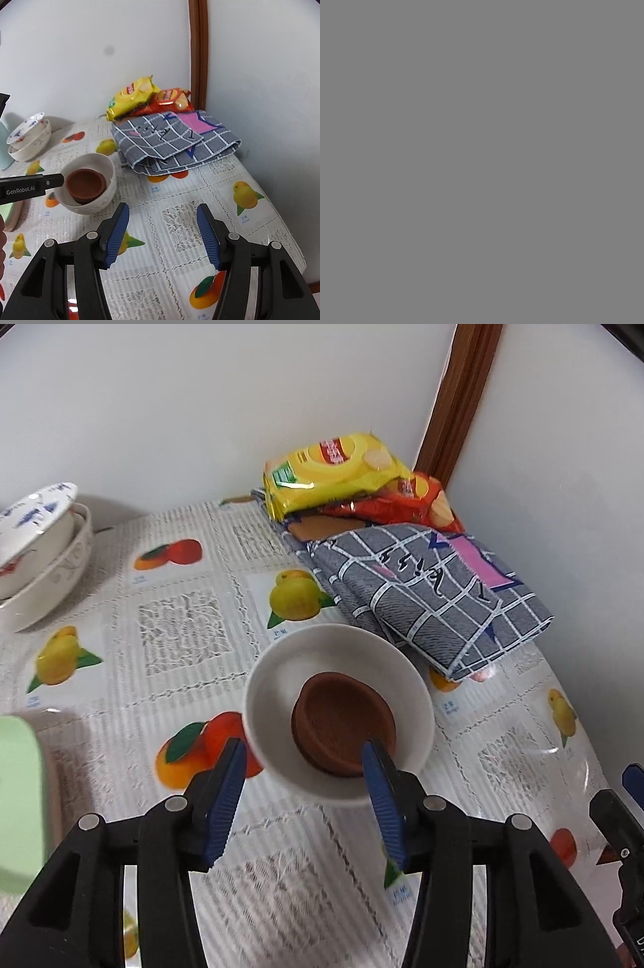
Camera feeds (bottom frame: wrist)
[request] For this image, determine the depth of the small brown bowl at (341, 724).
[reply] That's 187 mm.
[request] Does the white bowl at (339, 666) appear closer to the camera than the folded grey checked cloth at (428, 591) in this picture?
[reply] yes
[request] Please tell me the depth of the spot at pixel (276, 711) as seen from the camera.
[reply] Approximately 186 mm.
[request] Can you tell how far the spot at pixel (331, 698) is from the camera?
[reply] Its depth is about 194 mm.
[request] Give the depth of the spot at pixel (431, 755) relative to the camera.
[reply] I'd estimate 229 mm.
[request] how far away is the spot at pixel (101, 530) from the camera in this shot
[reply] I'd say 329 mm.
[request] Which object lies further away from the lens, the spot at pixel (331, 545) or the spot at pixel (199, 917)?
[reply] The spot at pixel (331, 545) is deeper.
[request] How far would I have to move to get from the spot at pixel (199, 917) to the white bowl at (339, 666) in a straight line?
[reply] Straight line: 208 mm.
